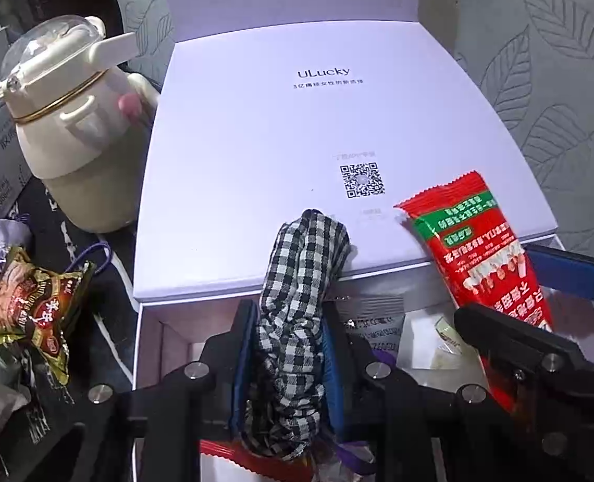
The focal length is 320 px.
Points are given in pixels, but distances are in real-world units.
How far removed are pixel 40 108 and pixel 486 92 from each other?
0.41m

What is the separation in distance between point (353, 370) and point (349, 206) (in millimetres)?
80

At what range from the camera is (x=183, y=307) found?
0.438ft

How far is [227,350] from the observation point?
9.0 centimetres

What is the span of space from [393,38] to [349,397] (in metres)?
0.25

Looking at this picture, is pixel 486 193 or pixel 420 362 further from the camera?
pixel 420 362

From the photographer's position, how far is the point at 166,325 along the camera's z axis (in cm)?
14.5

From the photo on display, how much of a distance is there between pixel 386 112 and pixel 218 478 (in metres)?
0.22

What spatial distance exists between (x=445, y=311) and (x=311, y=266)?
4.12 inches

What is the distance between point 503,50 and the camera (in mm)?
253

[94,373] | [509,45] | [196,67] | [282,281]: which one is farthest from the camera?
[509,45]

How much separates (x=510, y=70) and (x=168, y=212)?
0.37 meters

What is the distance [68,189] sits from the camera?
0.571 feet

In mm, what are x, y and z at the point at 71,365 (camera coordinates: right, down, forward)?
(-152, 88, 166)

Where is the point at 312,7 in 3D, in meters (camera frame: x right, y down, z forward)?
(0.015, -0.194, 0.215)

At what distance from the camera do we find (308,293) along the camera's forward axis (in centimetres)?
11.1

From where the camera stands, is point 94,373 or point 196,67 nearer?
point 94,373

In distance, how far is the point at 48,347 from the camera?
0.15 meters

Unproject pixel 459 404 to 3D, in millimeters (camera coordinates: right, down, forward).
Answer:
(41, 41, 65)

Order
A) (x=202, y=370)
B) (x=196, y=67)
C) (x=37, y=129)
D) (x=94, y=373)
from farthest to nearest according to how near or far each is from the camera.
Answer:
(x=196, y=67) > (x=94, y=373) > (x=37, y=129) > (x=202, y=370)

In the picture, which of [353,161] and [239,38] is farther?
[239,38]

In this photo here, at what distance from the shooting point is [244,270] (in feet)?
0.44

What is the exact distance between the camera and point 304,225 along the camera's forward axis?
0.12m
